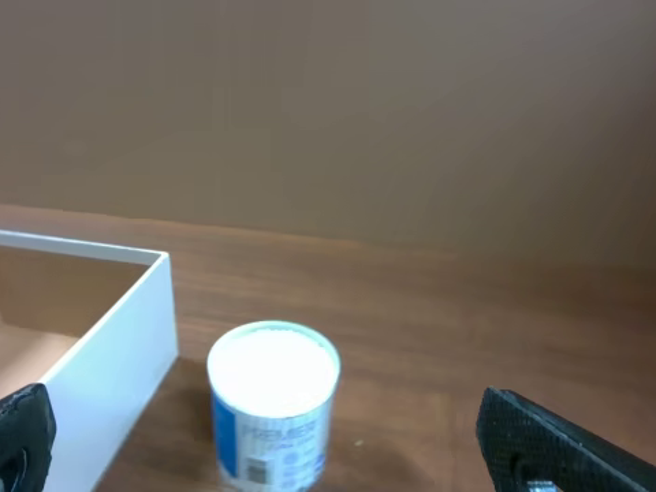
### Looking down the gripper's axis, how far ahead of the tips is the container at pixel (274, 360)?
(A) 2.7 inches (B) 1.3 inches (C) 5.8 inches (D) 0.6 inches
C

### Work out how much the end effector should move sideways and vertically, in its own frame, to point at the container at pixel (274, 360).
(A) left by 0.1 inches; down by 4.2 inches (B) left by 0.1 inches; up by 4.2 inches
A

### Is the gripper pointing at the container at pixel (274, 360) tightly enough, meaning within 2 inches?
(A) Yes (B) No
B

